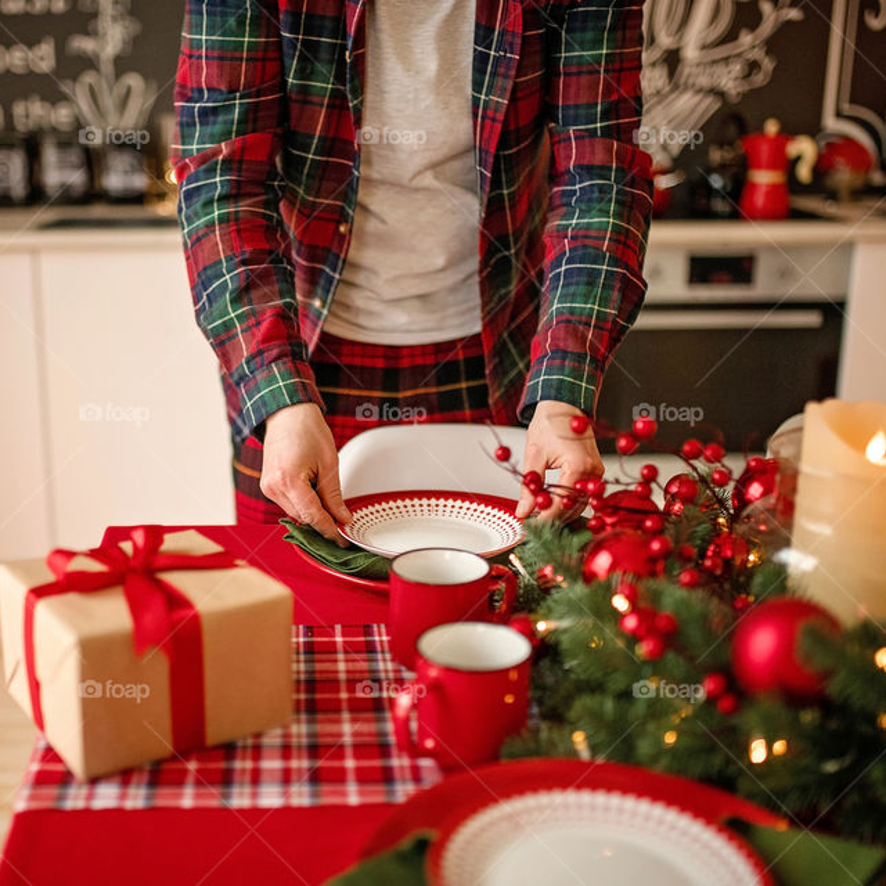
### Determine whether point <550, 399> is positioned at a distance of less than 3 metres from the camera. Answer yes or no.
yes

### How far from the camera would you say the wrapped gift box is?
Somewhere near 1.22 metres.

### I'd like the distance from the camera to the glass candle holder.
I'd estimate 1.22 metres.

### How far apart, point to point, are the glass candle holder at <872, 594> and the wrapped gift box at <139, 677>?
Roughly 0.54 metres in a straight line.

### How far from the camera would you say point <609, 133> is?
Roughly 1.99 metres from the viewpoint.

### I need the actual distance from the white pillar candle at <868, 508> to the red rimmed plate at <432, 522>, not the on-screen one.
0.59 metres

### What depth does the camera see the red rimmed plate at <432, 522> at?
Approximately 1.71 metres.

